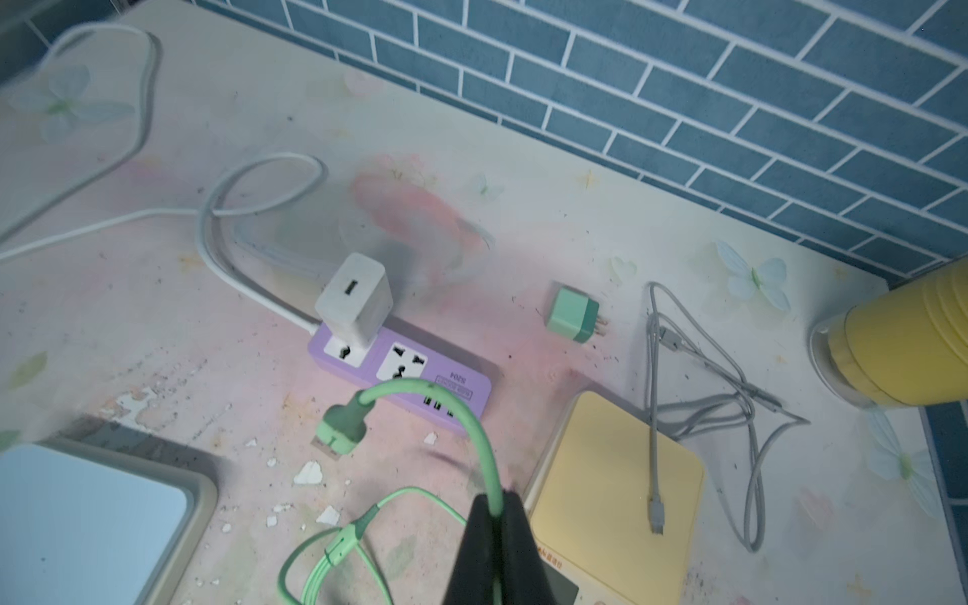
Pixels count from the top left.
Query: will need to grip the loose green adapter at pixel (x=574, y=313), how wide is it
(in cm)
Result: 5.7 cm
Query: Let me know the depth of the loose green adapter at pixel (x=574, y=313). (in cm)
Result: 36.2 cm
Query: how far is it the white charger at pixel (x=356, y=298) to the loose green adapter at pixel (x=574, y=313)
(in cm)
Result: 21.8 cm
